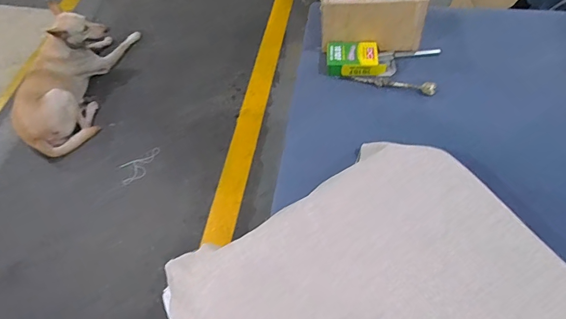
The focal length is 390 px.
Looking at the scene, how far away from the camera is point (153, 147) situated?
1.750 metres

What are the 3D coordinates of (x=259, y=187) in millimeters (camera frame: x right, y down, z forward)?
(-97, 113, 1631)

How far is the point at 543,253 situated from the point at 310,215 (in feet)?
1.111

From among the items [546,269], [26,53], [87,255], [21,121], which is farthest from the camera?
[26,53]

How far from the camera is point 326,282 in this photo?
0.556 metres

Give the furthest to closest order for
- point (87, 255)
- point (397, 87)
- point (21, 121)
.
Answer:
point (21, 121) → point (87, 255) → point (397, 87)

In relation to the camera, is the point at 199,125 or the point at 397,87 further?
the point at 199,125

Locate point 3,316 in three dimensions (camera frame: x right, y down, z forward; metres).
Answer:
(-0.939, 0.526, 1.360)

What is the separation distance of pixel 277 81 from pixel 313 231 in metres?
1.395

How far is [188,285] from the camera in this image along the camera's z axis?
2.039 ft

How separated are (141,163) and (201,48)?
0.754 metres

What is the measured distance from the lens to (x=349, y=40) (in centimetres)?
88.0

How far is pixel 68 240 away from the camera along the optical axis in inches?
59.73

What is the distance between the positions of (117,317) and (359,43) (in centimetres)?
122.0

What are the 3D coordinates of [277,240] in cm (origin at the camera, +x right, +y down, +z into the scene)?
(-0.8, 12.3, 60.1)

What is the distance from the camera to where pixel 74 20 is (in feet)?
5.818

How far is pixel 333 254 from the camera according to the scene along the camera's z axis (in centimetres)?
57.7

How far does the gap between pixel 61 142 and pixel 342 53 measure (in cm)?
144.5

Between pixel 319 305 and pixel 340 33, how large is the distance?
58.9cm

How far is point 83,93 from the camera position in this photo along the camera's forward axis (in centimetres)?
194.1

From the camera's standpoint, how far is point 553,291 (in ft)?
1.721

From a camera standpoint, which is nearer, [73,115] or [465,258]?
[465,258]

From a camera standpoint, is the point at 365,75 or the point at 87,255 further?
the point at 87,255
